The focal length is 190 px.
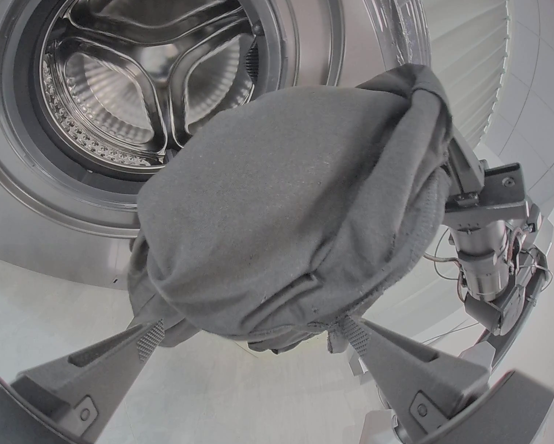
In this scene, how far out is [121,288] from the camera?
365 millimetres

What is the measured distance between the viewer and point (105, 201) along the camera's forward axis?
0.650ft

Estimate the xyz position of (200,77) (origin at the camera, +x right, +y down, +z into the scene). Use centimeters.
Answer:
(-16.8, -34.2, 35.6)

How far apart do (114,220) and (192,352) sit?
462 millimetres

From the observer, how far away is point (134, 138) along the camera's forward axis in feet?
1.260

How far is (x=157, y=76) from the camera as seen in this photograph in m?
0.303

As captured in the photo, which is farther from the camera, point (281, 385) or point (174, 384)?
point (281, 385)

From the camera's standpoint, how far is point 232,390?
1.575 ft

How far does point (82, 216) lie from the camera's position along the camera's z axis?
0.196 m

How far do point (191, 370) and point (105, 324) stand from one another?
27.6cm

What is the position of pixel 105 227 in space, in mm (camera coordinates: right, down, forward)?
(-270, 8, 227)

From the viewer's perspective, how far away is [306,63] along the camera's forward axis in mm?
179

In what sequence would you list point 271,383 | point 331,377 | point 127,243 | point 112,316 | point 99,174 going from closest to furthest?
point 99,174 → point 127,243 → point 112,316 → point 271,383 → point 331,377

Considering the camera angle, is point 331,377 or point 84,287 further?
point 331,377

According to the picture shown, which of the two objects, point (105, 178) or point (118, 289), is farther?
point (118, 289)

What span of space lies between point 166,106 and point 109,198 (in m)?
0.300

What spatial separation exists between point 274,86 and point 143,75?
34.8cm

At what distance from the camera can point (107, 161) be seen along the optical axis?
22.5 centimetres

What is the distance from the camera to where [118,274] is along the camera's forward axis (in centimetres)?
32.1

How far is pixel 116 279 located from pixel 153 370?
25.5cm

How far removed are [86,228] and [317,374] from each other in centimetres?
127.2

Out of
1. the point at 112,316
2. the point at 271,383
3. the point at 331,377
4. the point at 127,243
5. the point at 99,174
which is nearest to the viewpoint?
the point at 99,174

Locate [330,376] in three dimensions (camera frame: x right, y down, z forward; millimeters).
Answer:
(395, 1020, 1043)
